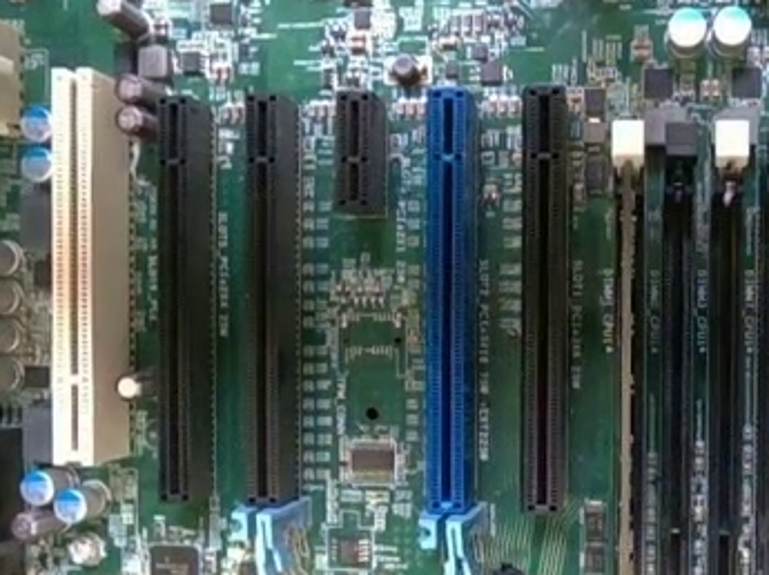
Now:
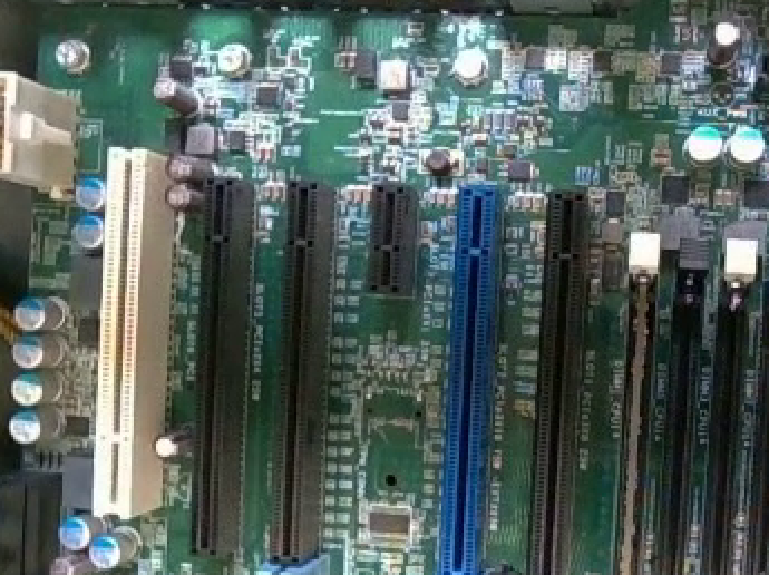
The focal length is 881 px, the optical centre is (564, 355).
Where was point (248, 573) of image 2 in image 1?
[225, 522]
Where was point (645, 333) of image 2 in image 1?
[633, 228]
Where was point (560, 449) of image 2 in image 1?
[550, 368]
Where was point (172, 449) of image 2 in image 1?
[135, 389]
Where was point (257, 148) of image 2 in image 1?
[213, 68]
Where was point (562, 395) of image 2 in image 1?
[550, 310]
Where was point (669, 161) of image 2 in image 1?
[651, 53]
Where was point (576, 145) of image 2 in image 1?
[550, 43]
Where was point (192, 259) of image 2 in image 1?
[150, 190]
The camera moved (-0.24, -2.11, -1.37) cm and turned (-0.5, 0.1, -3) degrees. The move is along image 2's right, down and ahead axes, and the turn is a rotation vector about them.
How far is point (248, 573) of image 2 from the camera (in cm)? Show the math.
In image 1: (225, 522)
Lens distortion: small
Without the rotation = (225, 522) rotated by (0.5, -0.1, 3) degrees = (216, 496)
Disparity in y = 496 - 573 = -77 px
Pixels from centre = 496 - 355 = 141 px
Depth = (focal length * move down - pixels from centre * move ahead) / disparity = (881 * (-2.11) - 141 * (-1.37)) / (-77) = (-1858.91 - (-193.17)) / (-77) = -1665.74 / (-77) = 21.6 cm
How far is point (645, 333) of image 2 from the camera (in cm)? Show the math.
In image 1: (633, 228)
Lens distortion: small
Without the rotation = (633, 228) rotated by (0.5, -0.1, 3) degrees = (638, 224)
Disparity in y = 224 - 333 = -109 px
Pixels from centre = 224 - 355 = -131 px
Depth = (focal length * move down - pixels from centre * move ahead) / disparity = (881 * (-2.11) - (-131) * (-1.37)) / (-109) = (-1858.91 - 179.47) / (-109) = -2038.38 / (-109) = 18.7 cm
